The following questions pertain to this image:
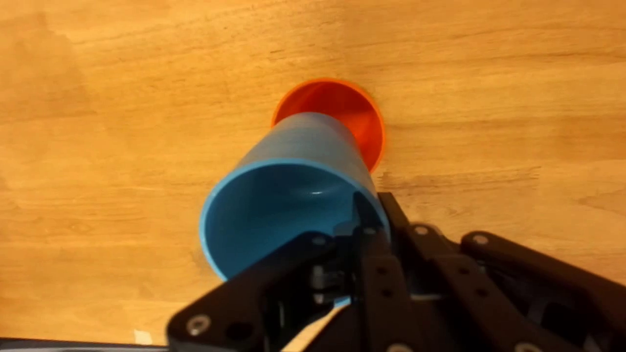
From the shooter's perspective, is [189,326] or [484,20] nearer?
[189,326]

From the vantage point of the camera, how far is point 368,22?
285 mm

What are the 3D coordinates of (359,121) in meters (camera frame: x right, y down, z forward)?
(0.039, -0.048, 0.310)

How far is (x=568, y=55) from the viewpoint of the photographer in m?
0.27

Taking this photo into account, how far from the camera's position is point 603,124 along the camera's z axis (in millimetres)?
280

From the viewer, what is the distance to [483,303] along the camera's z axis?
84mm

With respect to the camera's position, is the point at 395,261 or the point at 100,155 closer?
the point at 395,261

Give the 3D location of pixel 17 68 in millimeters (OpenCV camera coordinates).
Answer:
(-299, -111, 362)

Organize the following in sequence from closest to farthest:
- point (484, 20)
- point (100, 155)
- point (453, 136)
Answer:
point (484, 20)
point (453, 136)
point (100, 155)

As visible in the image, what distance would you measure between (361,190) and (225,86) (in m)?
0.23

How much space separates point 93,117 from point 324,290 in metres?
0.35

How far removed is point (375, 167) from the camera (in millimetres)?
300

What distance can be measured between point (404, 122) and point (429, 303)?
23.4cm

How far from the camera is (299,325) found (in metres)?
0.11

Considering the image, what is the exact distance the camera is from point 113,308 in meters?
0.47

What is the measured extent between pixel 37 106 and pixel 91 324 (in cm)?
29.5

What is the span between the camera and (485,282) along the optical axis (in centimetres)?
9.3

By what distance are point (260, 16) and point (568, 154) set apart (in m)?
0.28

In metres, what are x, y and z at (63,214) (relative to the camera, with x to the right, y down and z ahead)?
(-0.294, 0.043, 0.422)

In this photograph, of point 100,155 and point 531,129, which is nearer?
point 531,129

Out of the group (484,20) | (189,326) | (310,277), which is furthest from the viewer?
(484,20)

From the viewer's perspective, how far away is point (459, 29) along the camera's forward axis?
0.902 ft

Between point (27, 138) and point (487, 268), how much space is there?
467 millimetres
